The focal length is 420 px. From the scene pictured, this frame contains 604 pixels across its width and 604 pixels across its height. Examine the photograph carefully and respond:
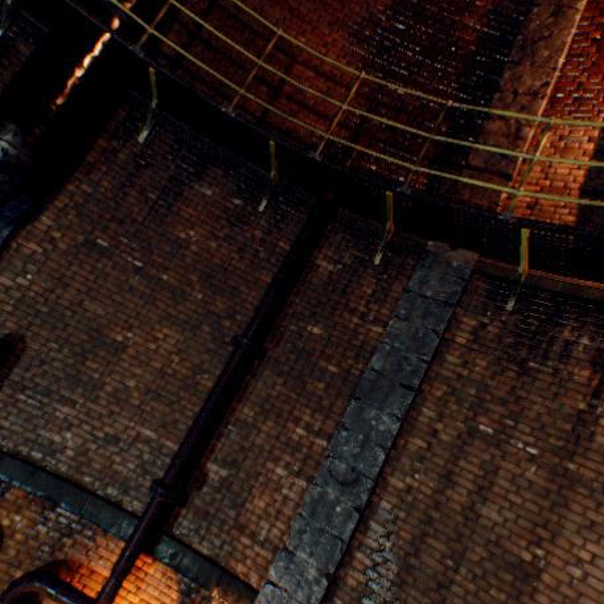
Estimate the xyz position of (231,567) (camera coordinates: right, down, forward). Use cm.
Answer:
(-84, 326, 502)

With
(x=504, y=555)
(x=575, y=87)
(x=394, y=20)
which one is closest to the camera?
(x=504, y=555)

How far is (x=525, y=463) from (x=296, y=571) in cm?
283

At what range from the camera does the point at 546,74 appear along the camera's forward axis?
556 centimetres

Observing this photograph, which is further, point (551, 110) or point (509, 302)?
point (551, 110)

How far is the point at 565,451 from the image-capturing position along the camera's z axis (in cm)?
410

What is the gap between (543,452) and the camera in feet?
13.8

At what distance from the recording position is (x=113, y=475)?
5.53 meters

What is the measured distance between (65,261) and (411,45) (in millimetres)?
5763

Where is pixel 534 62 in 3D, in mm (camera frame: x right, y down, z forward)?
(3125, -3161, 5642)

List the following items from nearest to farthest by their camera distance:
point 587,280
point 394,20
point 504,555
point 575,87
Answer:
point 504,555, point 587,280, point 575,87, point 394,20

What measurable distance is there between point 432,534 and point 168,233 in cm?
515

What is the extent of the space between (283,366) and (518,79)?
5010 mm

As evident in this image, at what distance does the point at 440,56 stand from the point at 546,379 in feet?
15.9

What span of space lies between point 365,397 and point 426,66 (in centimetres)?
492

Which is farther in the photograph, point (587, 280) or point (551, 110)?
point (551, 110)

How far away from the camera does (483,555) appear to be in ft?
13.3

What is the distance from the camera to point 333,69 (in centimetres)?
663

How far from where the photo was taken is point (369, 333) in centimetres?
562

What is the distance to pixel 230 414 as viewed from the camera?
5.63 metres

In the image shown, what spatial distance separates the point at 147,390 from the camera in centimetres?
577

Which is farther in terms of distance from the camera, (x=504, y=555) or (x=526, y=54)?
(x=526, y=54)

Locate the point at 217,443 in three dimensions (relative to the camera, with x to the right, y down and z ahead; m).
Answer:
(-1.09, 1.88, 5.54)
